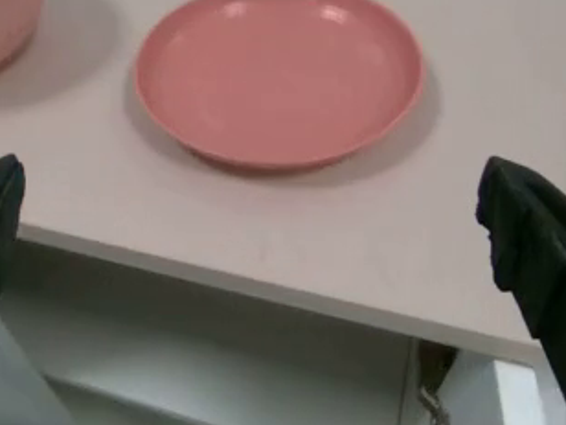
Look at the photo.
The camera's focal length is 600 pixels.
- Does the point at [351, 195] or the point at [146, 381] sit farther from the camera?
- the point at [146, 381]
- Assess if the point at [90, 284] is at a larger distance from the camera than the point at [432, 210].
- yes
- what depth is the point at [379, 41] at
- 14.8 inches
- How far from the camera would you say the point at [320, 206] is?
- 12.2 inches
- Could you estimate how far the point at [364, 63] is from the camera?
- 14.6 inches
- The point at [320, 206] to the point at [432, 210], how far?
- 2.2 inches
- Not the pixel distance, the real one: how far is the point at [146, 381] from the point at [379, 41]?
- 16.9 inches
